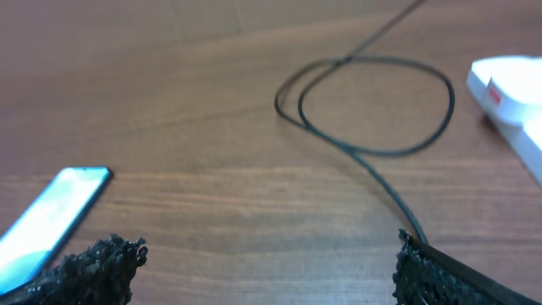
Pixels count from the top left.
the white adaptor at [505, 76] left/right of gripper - right
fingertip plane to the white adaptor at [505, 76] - 17 centimeters
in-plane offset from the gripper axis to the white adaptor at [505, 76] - 20 centimeters to the right; 3 centimeters up
